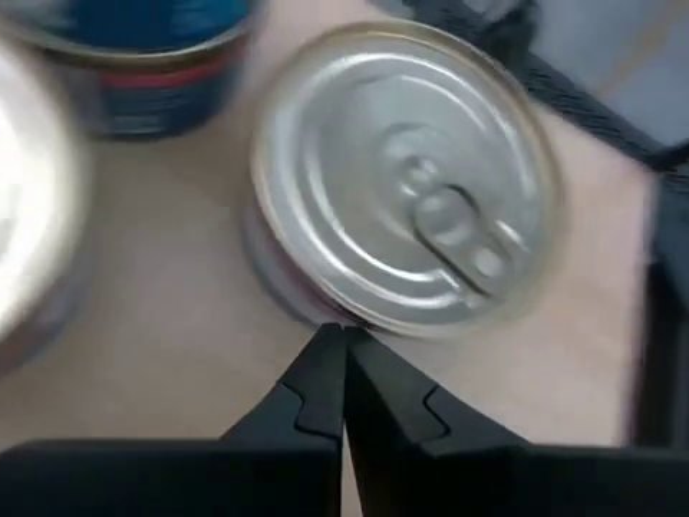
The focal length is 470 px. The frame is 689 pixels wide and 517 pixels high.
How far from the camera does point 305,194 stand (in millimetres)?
107

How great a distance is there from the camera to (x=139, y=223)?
0.427 feet

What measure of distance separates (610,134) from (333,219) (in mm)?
165

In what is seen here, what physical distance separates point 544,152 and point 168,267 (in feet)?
0.359

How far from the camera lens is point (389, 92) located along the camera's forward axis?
117mm

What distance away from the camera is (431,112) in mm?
120

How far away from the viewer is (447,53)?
0.121 meters

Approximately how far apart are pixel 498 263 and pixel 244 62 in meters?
0.106

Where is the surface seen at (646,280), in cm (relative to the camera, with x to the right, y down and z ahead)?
(12.2, 0.9, 19.9)

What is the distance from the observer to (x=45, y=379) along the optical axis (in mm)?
111

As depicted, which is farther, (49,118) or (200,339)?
(200,339)

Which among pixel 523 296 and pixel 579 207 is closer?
pixel 523 296

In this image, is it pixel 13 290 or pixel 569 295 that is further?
pixel 569 295

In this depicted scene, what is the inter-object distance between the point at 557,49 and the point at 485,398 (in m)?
0.209

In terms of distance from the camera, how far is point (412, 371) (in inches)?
3.23

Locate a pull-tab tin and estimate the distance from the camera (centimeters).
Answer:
(405, 171), 11.6 centimeters

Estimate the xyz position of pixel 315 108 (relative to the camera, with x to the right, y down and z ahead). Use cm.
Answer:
(-0.7, -3.6, 11.2)

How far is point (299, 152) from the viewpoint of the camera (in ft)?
0.355
